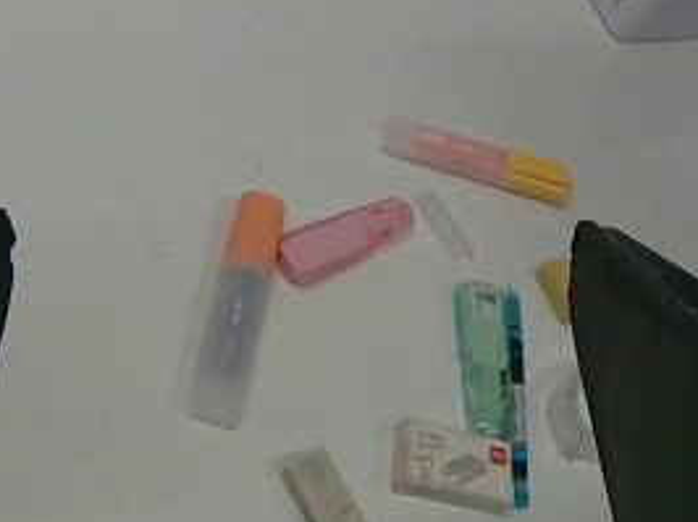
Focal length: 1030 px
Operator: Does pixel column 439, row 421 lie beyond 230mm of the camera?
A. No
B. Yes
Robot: B
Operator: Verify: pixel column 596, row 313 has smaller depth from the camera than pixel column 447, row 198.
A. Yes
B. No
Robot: A
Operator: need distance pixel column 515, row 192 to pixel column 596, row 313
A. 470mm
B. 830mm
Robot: A
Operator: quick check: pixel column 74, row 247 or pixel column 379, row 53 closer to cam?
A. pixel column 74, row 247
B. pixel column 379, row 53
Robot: A
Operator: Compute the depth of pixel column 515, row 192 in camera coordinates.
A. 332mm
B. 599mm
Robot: B
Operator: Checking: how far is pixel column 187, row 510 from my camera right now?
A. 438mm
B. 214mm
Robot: A
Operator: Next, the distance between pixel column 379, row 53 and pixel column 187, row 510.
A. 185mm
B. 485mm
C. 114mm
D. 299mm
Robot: D
